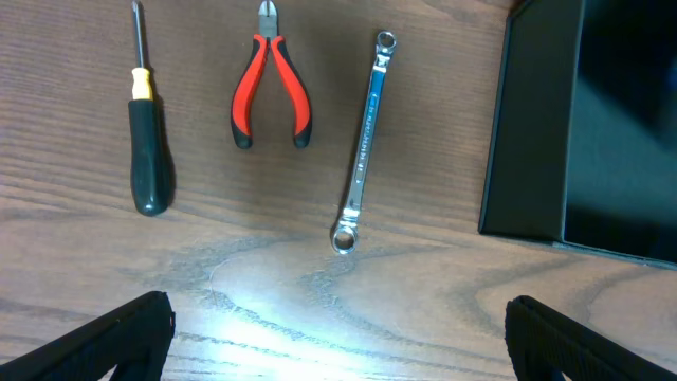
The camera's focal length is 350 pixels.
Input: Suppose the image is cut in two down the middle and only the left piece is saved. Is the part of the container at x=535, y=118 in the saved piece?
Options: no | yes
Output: no
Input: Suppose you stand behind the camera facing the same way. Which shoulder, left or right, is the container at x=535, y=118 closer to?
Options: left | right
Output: right
